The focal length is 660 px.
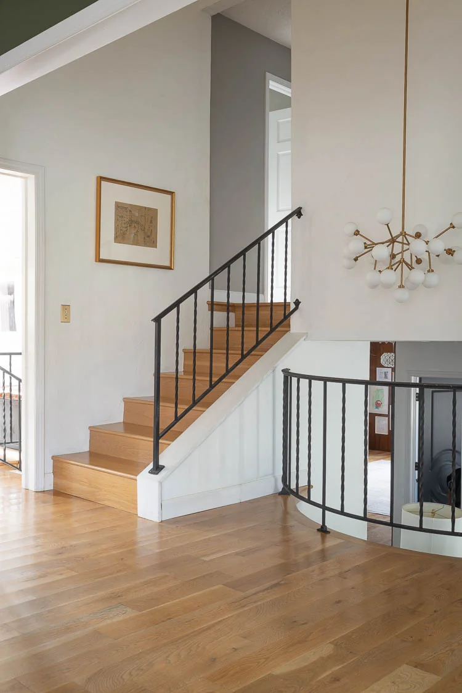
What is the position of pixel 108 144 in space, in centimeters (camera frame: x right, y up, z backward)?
(-96, 158, -514)

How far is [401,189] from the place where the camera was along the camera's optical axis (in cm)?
447

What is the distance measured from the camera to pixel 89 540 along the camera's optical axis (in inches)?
138

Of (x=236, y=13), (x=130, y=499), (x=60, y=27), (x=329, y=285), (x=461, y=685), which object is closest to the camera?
(x=461, y=685)

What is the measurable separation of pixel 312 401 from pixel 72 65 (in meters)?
3.08

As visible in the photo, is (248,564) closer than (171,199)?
Yes

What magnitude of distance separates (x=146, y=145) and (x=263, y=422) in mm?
2551

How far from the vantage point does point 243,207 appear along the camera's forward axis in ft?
21.3

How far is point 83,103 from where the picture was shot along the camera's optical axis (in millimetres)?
4977

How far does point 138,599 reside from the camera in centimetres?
270

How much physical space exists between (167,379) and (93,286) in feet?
3.08

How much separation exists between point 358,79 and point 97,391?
3000mm

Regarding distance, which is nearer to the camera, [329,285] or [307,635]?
[307,635]

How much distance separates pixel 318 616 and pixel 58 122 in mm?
3873

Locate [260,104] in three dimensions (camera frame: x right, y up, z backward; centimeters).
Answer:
(30, 247, -668)

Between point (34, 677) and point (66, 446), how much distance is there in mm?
2895

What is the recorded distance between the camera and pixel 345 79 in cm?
472

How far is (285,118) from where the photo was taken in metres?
7.02

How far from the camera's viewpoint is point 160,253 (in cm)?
552

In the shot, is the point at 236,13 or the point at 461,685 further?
the point at 236,13

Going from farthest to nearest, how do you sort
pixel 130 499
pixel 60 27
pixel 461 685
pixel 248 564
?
pixel 130 499
pixel 248 564
pixel 60 27
pixel 461 685

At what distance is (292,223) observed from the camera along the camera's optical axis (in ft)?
16.7

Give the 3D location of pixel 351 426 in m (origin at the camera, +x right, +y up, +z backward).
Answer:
(1.02, -0.68, -5.53)
